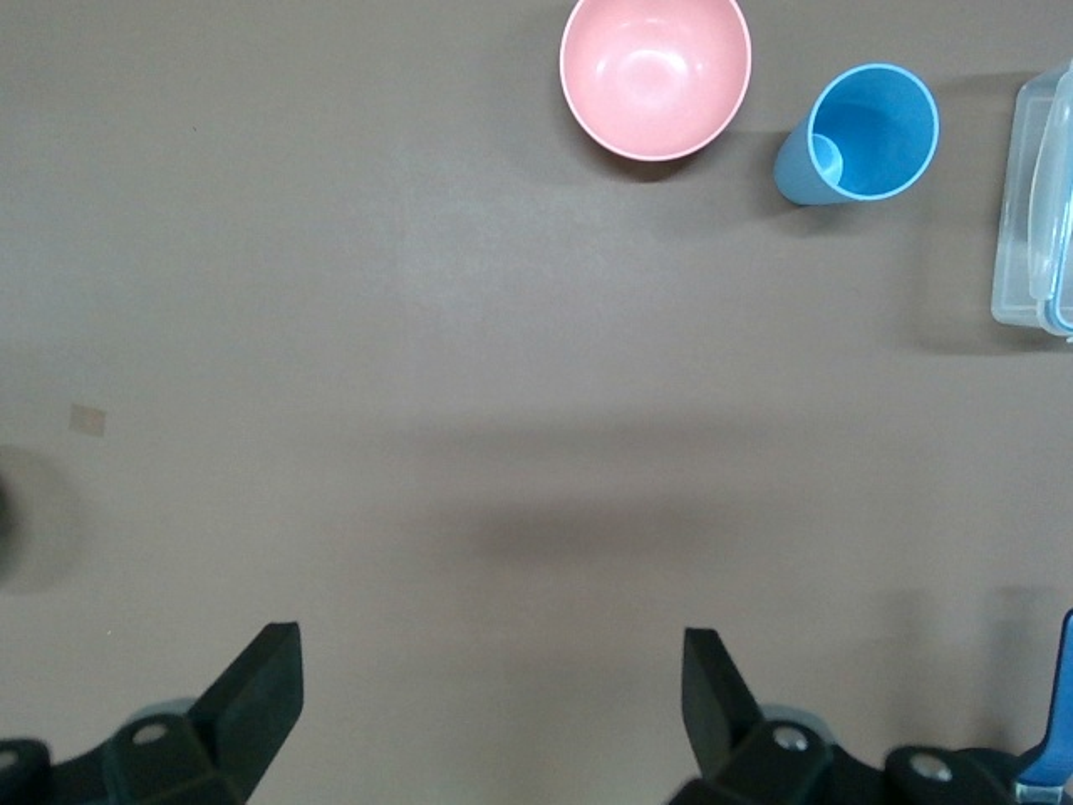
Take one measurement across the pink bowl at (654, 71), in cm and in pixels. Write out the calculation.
Actual span ≈ 13.2 cm
Edges: (562, 80), (746, 80)
Span in pixels = 746 - 562 = 184 px
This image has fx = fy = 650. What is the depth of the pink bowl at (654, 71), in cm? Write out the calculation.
Distance from the camera = focal length × actual span / span in pixels = 650 × 13.2 / 184 = 46.6 cm
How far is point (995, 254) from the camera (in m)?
0.523
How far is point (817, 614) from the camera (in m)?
0.567
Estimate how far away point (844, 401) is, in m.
0.542
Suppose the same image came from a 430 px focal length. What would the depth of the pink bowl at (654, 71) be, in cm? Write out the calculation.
Distance from the camera = focal length × actual span / span in pixels = 430 × 13.2 / 184 = 30.8 cm
